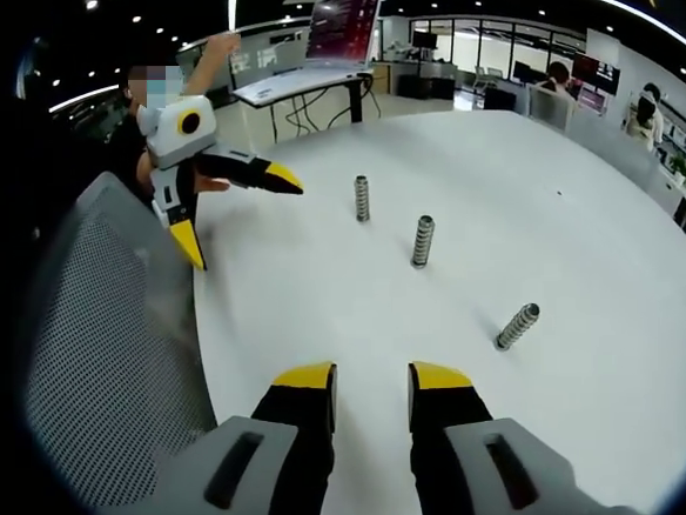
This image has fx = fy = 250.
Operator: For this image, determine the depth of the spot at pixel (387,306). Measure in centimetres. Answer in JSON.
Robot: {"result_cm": 21.6}
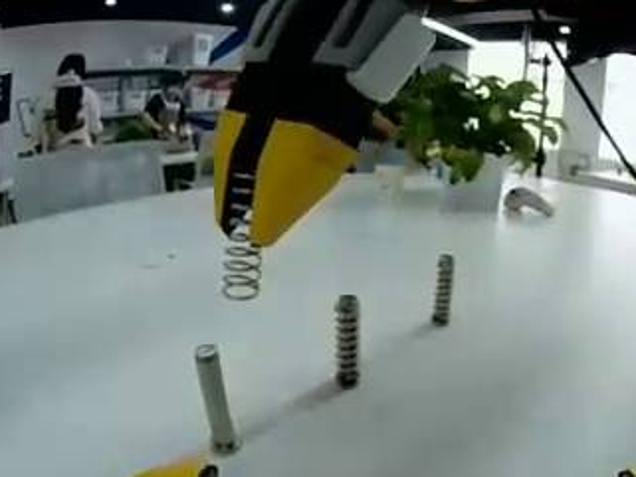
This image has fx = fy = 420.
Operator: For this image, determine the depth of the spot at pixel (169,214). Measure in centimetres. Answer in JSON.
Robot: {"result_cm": 83.4}
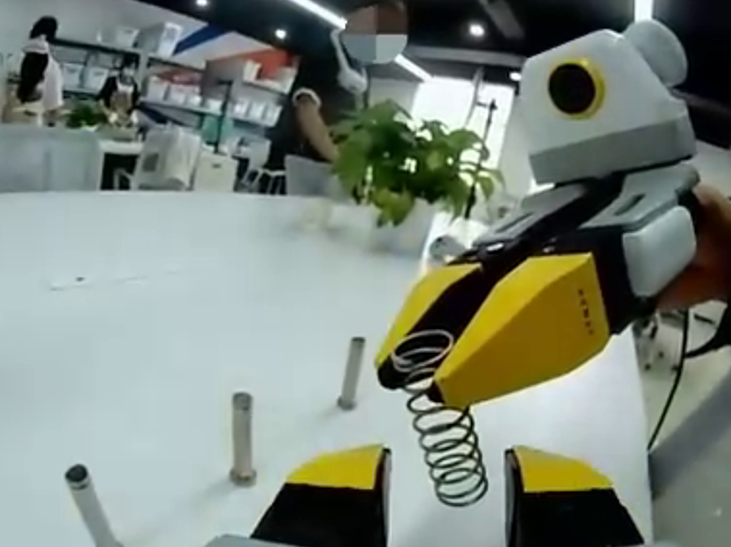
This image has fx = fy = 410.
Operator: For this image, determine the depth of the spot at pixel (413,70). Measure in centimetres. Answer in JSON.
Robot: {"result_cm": 519.0}
